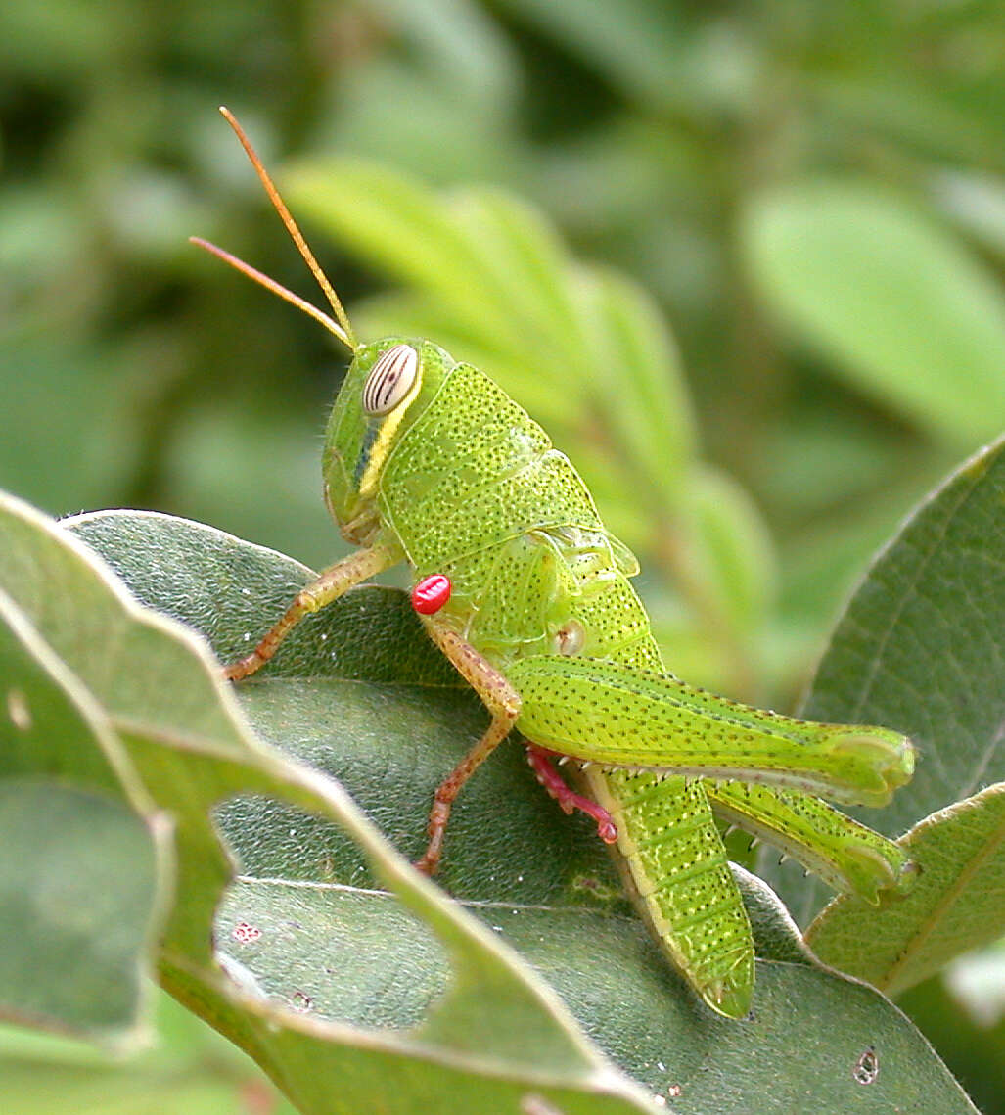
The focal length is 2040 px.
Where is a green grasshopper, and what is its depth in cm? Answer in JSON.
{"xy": [575, 651], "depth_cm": 8.3}
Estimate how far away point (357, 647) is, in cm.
7.1
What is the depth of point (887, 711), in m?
0.077
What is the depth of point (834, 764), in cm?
7.3
